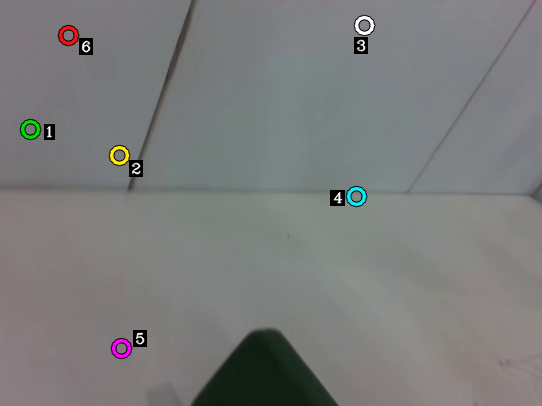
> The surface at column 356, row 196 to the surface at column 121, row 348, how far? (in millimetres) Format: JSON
{"answer_mm": 381}
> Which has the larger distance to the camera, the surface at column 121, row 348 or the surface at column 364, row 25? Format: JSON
{"answer": "surface at column 364, row 25"}
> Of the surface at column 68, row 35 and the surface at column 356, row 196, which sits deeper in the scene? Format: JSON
{"answer": "surface at column 356, row 196"}
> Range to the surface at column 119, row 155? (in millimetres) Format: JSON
{"answer_mm": 401}
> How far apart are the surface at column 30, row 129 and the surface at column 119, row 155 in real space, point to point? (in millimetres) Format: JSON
{"answer_mm": 68}
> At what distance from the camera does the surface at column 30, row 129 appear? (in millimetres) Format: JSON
{"answer_mm": 353}
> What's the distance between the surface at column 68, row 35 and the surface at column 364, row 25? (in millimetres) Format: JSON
{"answer_mm": 249}
